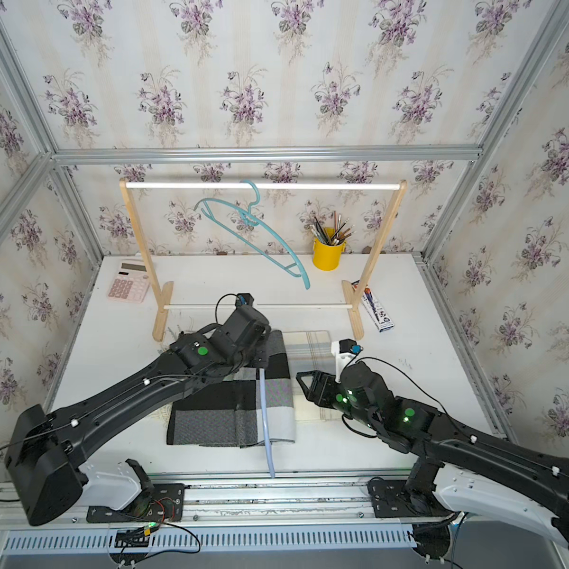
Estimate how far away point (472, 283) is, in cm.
106.5
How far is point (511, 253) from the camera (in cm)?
90.1
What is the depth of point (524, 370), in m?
0.855
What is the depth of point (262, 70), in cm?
83.8
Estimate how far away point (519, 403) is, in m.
0.878
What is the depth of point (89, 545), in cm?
70.6
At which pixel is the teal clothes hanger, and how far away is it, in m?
(288, 269), 0.821 m
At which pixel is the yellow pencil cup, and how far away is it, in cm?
(326, 257), 116.7 cm
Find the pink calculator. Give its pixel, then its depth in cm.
(129, 282), 112.9 cm
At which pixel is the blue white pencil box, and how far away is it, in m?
(382, 321), 1.045 m
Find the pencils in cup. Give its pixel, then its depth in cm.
(340, 232), 114.1 cm
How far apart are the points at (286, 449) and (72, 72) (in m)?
1.028
